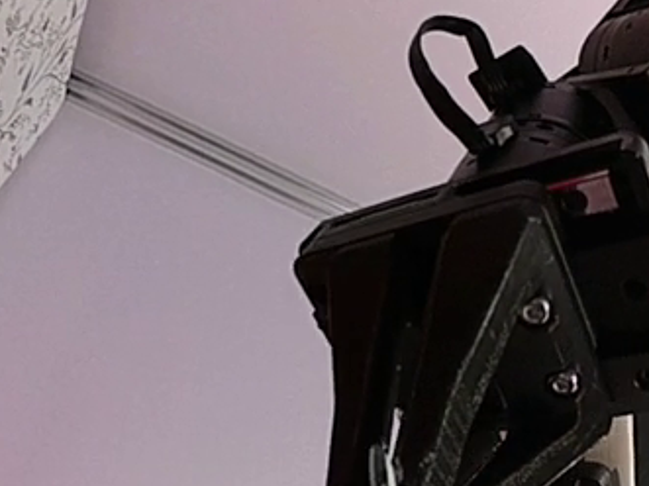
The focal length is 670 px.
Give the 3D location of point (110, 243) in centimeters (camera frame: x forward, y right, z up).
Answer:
(74.9, -24.7, 0.0)

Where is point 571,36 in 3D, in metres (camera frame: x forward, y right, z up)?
(0.671, 0.265, 0.228)

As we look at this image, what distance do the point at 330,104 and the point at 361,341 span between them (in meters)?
0.695

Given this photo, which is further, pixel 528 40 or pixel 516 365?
pixel 528 40

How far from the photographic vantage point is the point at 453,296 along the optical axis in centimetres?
13.1

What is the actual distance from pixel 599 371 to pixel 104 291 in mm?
640

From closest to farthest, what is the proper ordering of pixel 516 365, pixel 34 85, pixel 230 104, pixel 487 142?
pixel 516 365, pixel 487 142, pixel 34 85, pixel 230 104

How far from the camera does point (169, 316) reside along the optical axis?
73.0cm

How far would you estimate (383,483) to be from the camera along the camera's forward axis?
4.06 inches

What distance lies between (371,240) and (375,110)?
2.168 feet

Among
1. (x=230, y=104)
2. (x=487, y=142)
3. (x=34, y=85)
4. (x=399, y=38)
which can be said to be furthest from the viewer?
(x=230, y=104)

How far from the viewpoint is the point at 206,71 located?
2.641 feet

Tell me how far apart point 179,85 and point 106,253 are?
0.784 ft

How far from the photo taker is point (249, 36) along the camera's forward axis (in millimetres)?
758

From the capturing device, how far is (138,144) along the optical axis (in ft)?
2.790

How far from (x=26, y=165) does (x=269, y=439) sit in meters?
0.432

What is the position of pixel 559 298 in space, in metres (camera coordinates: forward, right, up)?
(0.143, 0.053, -0.012)

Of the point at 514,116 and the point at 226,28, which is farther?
the point at 226,28

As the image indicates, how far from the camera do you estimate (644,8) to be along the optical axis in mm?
234

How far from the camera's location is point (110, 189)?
2.591ft

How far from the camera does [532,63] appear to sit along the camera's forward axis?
0.803 feet

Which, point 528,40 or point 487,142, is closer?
point 487,142

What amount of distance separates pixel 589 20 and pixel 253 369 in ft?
1.744
